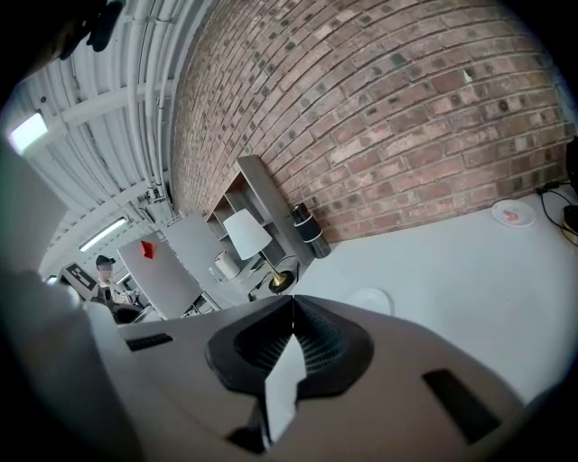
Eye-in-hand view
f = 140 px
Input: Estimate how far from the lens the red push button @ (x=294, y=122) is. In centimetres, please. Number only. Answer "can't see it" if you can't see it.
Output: can't see it
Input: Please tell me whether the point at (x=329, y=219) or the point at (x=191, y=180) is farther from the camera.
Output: point at (x=191, y=180)
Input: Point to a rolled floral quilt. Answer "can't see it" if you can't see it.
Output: can't see it
